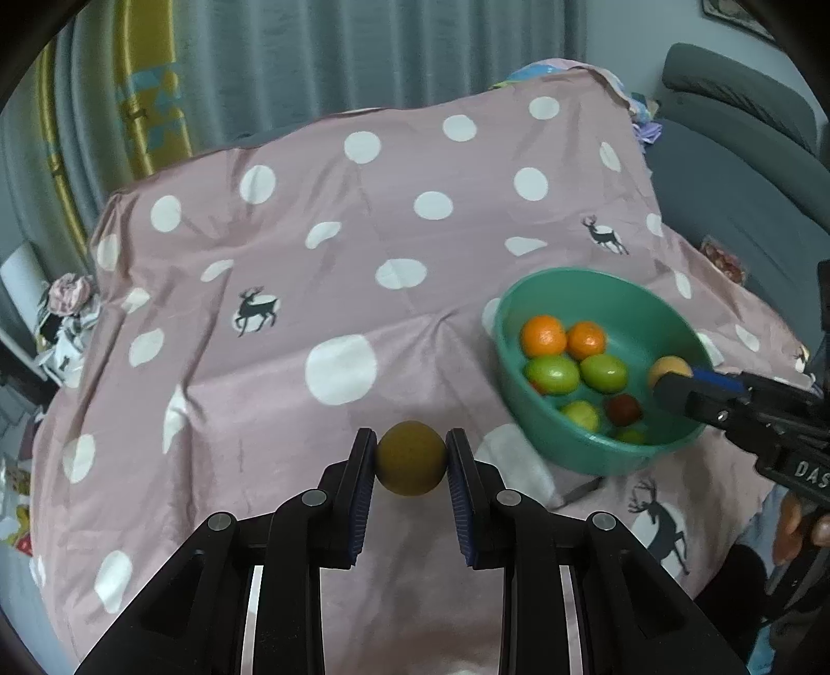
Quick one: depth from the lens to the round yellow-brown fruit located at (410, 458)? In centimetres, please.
10.4
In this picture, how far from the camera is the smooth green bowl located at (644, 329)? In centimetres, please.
27.4
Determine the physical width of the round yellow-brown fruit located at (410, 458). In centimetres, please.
2.5
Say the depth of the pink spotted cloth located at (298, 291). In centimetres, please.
40.2
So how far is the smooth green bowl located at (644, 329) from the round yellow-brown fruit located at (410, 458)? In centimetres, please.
30.6
